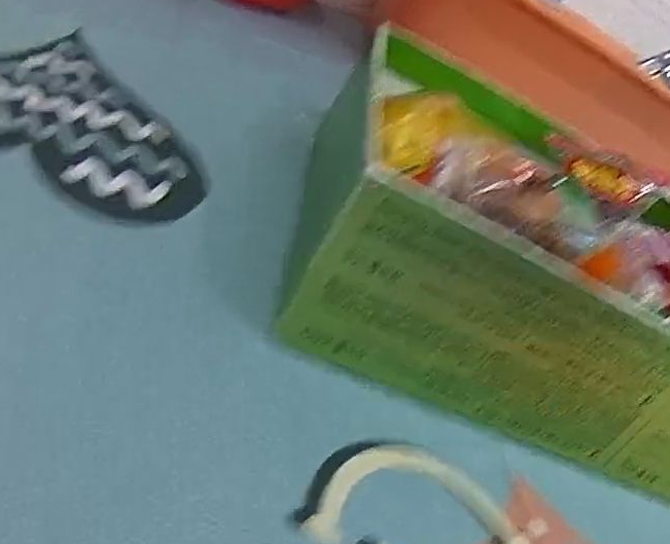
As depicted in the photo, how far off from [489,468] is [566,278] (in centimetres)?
7.0

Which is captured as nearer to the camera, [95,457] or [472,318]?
[95,457]

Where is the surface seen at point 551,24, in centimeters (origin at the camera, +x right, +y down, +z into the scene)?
(13.8, -17.6, 49.8)

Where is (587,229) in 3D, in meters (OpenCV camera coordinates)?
(0.078, -0.015, 0.232)

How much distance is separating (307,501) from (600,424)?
0.12 m

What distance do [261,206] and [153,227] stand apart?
0.06 metres

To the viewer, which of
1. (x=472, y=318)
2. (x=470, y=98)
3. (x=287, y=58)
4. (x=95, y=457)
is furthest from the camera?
(x=287, y=58)

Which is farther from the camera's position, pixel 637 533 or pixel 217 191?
pixel 217 191

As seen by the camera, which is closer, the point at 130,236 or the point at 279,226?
the point at 130,236

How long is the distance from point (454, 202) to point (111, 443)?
0.407 ft

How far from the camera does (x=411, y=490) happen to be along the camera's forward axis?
0.22 meters

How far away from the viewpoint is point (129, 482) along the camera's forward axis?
0.580 feet

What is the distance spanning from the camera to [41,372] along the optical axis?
7.54 inches

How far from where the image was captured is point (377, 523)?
7.94 inches

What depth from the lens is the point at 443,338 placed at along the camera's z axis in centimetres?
24.2

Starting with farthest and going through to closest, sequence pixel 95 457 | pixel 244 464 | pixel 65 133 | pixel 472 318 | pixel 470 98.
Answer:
pixel 470 98 → pixel 65 133 → pixel 472 318 → pixel 244 464 → pixel 95 457

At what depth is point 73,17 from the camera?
397 mm

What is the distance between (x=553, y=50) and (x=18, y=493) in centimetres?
46.5

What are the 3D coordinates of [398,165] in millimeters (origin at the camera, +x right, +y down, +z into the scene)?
(24, -43, 304)

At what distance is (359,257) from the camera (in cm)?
23.0

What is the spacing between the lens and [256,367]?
0.23 m

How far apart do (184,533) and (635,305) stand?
0.15 meters

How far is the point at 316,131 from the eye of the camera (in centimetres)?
41.9
